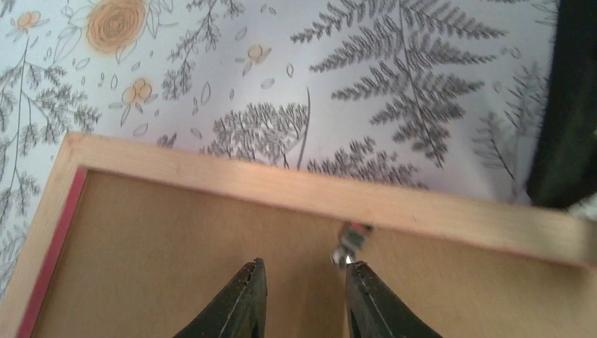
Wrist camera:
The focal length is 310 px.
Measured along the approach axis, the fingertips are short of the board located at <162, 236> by 3.0 centimetres.
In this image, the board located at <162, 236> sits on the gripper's left.
